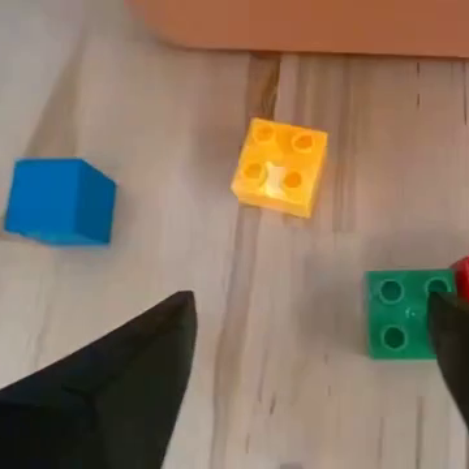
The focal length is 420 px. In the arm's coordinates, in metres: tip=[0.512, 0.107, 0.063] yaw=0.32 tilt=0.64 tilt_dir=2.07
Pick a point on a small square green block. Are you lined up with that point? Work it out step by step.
Small square green block: pixel (397, 288)
Where the gripper would land if lowered straight down: (325, 323)
Offset right in the picture ≈ 0.027 m
Offset up in the picture ≈ 0.011 m
Picture right, in the arm's axes = (cos(yaw), sin(yaw)) = (cos(0.32), sin(0.32)) = (0.949, 0.315)
Picture up, in the arm's axes = (-sin(yaw), cos(yaw)) = (-0.315, 0.949)
Move = offset right · picture right + offset up · picture up = 0.027 · (0.949, 0.315) + 0.011 · (-0.315, 0.949) = (0.022, 0.019) m
Goal = tip + move = (0.512, 0.107) + (0.022, 0.019) = (0.534, 0.126) m
Length of the move = √(0.022² + 0.019²) = 0.029 m
Lined up (within 0.02 m)? 0.029 ≥ 0.02, so no
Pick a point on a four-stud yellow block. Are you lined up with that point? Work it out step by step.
Four-stud yellow block: pixel (283, 154)
Where the gripper would land if lowered straight down: (325, 323)
Offset right in the picture ≈ -0.015 m
Offset up in the picture ≈ 0.064 m
Picture right, in the arm's axes = (cos(yaw), sin(yaw)) = (cos(0.32), sin(0.32)) = (0.949, 0.315)
Picture up, in the arm's axes = (-sin(yaw), cos(yaw)) = (-0.315, 0.949)
Move = offset right · picture right + offset up · picture up = -0.015 · (0.949, 0.315) + 0.064 · (-0.315, 0.949) = (-0.034, 0.056) m
Goal = tip + move = (0.512, 0.107) + (-0.034, 0.056) = (0.478, 0.163) m
Length of the move = √((-0.034)² + 0.056²) = 0.066 m
Lined up (within 0.02 m)? 0.066 ≥ 0.02, so no
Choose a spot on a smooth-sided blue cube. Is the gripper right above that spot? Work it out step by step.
Smooth-sided blue cube: pixel (63, 194)
Where the gripper would land if lowered straight down: (325, 323)
Offset right in the picture ≈ -0.100 m
Offset up in the picture ≈ 0.047 m
Picture right, in the arm's axes = (cos(yaw), sin(yaw)) = (cos(0.32), sin(0.32)) = (0.949, 0.315)
Picture up, in the arm's axes = (-sin(yaw), cos(yaw)) = (-0.315, 0.949)
Move = offset right · picture right + offset up · picture up = -0.100 · (0.949, 0.315) + 0.047 · (-0.315, 0.949) = (-0.110, 0.013) m
Goal = tip + move = (0.512, 0.107) + (-0.110, 0.013) = (0.402, 0.120) m
Length of the move = √((-0.110)² + 0.013²) = 0.111 m
Lined up (within 0.02 m)? 0.111 ≥ 0.02, so no
